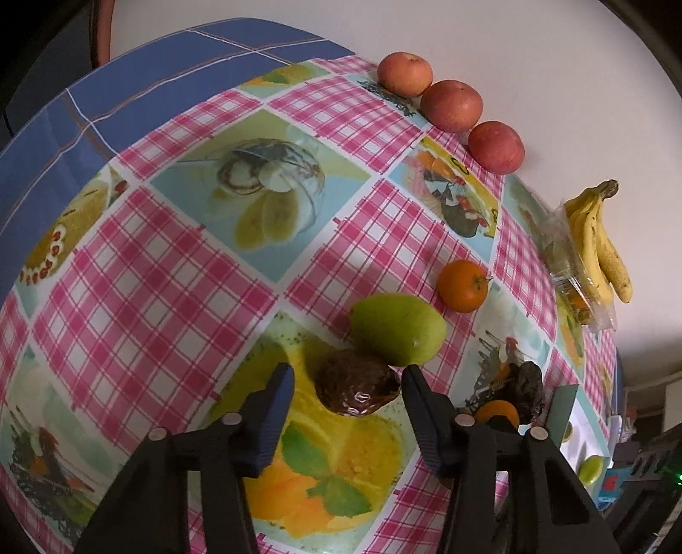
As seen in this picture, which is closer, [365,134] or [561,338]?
[365,134]

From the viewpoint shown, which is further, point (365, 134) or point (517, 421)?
point (365, 134)

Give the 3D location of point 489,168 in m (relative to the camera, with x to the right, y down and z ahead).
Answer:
(0.183, -0.166, 0.265)

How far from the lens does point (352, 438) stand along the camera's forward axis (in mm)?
126

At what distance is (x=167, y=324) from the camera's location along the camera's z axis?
0.354 feet

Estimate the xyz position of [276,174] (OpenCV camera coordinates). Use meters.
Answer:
(-0.046, -0.083, 0.155)

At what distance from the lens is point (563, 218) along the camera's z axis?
23.1 cm

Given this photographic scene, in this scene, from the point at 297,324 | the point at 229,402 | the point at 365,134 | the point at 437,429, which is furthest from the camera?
the point at 365,134

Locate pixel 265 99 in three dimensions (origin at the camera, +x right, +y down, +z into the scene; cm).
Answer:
(-7.1, -17.7, 17.3)

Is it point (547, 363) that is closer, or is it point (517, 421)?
point (517, 421)

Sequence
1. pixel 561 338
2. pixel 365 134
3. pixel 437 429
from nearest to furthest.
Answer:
pixel 437 429, pixel 365 134, pixel 561 338

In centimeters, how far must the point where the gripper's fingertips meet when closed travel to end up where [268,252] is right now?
7.5

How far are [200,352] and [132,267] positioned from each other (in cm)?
6.3

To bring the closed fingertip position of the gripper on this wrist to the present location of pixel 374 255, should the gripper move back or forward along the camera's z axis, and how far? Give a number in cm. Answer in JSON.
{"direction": "forward", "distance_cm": 3.3}

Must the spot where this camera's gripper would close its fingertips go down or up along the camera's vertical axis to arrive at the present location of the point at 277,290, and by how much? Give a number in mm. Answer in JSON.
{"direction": "up", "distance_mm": 40}

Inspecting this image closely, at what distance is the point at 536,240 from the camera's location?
272 mm

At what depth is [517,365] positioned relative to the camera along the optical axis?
189 mm

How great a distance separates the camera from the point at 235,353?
118mm

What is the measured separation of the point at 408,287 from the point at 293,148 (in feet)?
0.425

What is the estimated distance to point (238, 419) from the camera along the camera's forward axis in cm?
7.2

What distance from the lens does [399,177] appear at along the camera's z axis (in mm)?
192

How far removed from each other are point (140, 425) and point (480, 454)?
14.3cm

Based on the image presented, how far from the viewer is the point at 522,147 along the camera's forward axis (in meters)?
0.236

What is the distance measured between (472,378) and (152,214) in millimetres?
236

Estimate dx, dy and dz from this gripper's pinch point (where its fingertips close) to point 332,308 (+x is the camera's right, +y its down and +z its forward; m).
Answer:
(-0.007, -0.030, 0.013)

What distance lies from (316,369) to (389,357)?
0.038 meters

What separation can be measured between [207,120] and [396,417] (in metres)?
0.249
